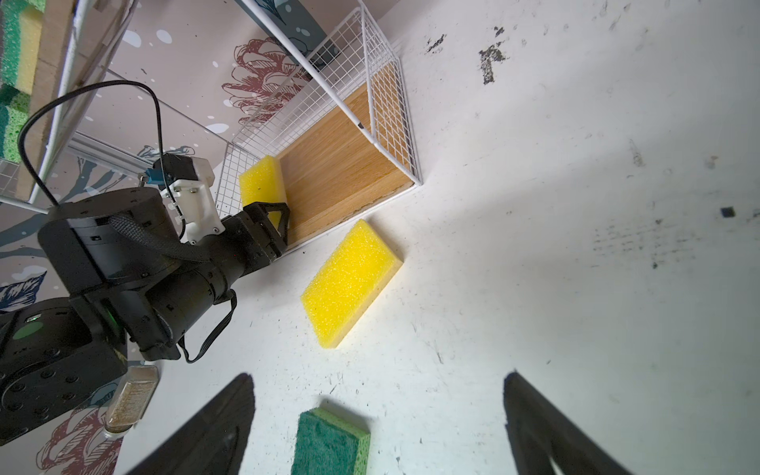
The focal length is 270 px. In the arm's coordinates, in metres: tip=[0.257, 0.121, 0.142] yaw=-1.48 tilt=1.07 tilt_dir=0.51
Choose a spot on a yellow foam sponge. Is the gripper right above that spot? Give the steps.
Yellow foam sponge: pixel (362, 264)
Where the gripper would land: (487, 379)
Offset right in the image: about -0.099 m
Offset up in the image: about 0.096 m
Image right, in the arm's axes = (cos(yaw), sin(yaw)) = (cos(-1.48), sin(-1.48)) = (0.091, -0.996)
Image up, in the arm's axes = (-sin(yaw), cos(yaw)) = (0.996, 0.091)
Move = offset right * image right + offset up * image up = -0.099 * (0.091, -0.996) + 0.096 * (0.996, 0.091) = (0.087, 0.107) m
Target = tip + move = (0.257, 0.121) + (0.087, 0.107) = (0.344, 0.228) m
Distance to move = sqrt(0.087^2 + 0.107^2) = 0.138 m
Lined up (within 0.02 m)? 0.138 >= 0.02, so no
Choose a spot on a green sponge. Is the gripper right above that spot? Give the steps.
Green sponge: pixel (331, 444)
Where the gripper would land: (487, 379)
Offset right in the image: about -0.135 m
Offset up in the image: about -0.046 m
Image right, in the arm's axes = (cos(yaw), sin(yaw)) = (cos(-1.48), sin(-1.48)) = (0.091, -0.996)
Image up, in the arm's axes = (-sin(yaw), cos(yaw)) = (0.996, 0.091)
Move = offset right * image right + offset up * image up = -0.135 * (0.091, -0.996) + (-0.046) * (0.996, 0.091) = (-0.058, 0.130) m
Target = tip + move = (0.257, 0.121) + (-0.058, 0.130) = (0.199, 0.251) m
Distance to move = sqrt((-0.058)^2 + 0.130^2) = 0.142 m
Lined up (within 0.02 m)? 0.142 >= 0.02, so no
